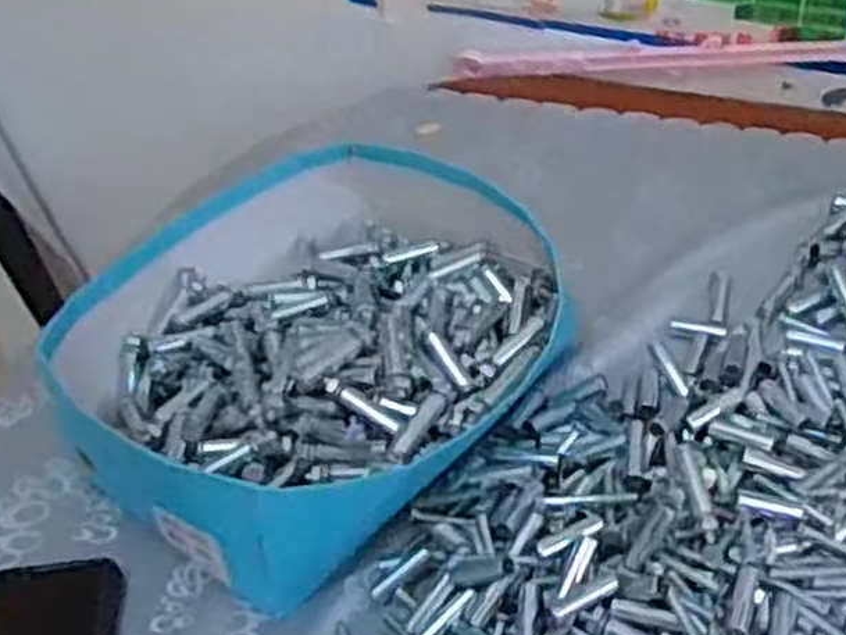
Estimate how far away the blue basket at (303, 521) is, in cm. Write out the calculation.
Endpoints: (122, 512), (484, 177)
True size ~ 30.9 cm
Size in the image = sqrt((484 - 122)**2 + (512 - 177)**2) = 493 px
Focal length ~ 1060 px
Distance = focal length * true size / size in the image = 1060 * 30.9 / 493 = 66.4 cm
